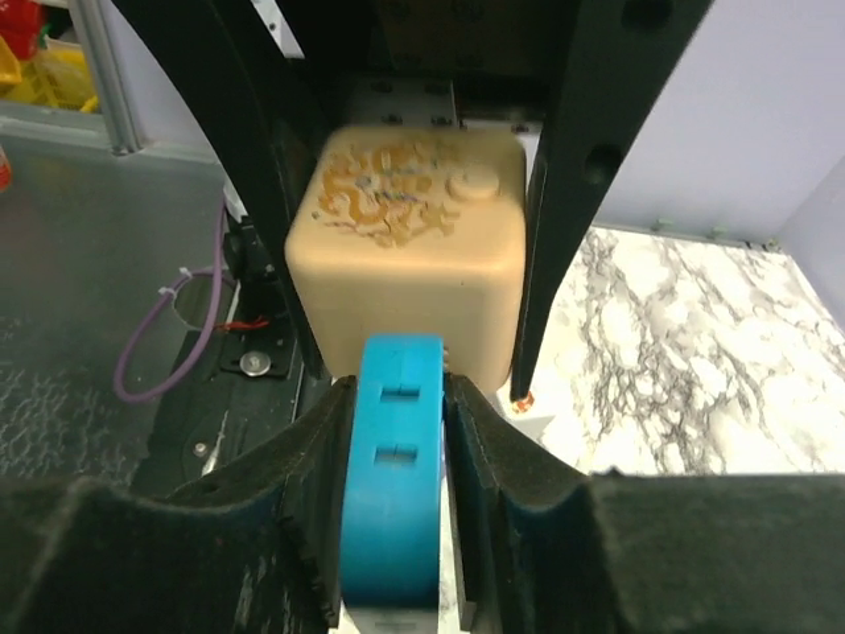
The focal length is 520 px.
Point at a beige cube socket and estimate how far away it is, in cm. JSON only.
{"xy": [405, 241], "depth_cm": 11.9}
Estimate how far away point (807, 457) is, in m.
0.58
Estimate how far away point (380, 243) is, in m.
0.12
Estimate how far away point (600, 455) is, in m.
0.54
